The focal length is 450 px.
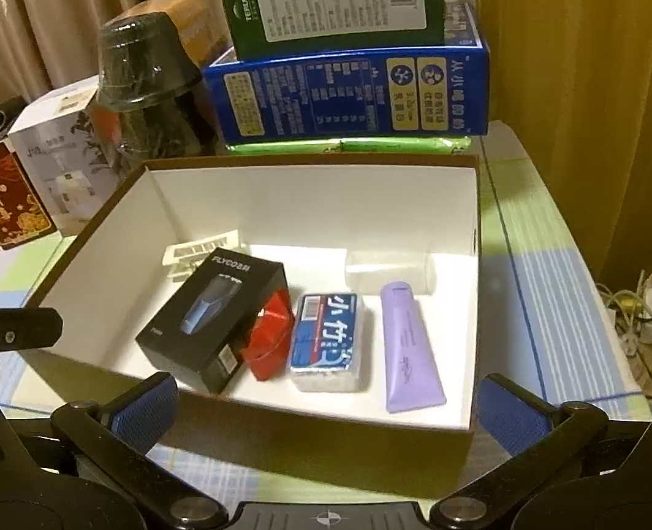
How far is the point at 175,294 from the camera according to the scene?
15.69 inches

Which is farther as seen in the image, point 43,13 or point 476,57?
point 43,13

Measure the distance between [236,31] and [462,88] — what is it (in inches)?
8.62

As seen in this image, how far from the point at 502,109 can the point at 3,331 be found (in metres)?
0.660

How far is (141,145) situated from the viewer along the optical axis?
0.468 meters

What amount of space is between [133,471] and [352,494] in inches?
10.40

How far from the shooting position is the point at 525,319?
0.374 metres

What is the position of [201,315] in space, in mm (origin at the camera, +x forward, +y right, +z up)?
(375, -104, -42)

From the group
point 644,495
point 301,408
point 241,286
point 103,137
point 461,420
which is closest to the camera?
point 644,495

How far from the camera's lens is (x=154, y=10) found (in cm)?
40.3

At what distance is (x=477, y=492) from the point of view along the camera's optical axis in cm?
6.1

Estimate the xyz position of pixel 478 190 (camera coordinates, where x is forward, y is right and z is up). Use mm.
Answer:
(343, 119, 58)

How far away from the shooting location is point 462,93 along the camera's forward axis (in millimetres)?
389

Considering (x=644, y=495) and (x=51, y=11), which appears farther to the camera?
(x=51, y=11)

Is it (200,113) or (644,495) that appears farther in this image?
(200,113)

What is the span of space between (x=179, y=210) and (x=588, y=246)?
740 millimetres

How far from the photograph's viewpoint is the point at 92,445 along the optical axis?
0.071 metres

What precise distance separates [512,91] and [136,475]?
674 millimetres

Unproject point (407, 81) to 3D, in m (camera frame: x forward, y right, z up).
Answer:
(0.393, 0.075, 0.168)

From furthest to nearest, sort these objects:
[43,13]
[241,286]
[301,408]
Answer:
[43,13], [241,286], [301,408]

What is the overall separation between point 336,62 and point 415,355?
10.51 inches

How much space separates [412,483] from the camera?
258mm

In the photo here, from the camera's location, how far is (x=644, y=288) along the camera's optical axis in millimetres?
696
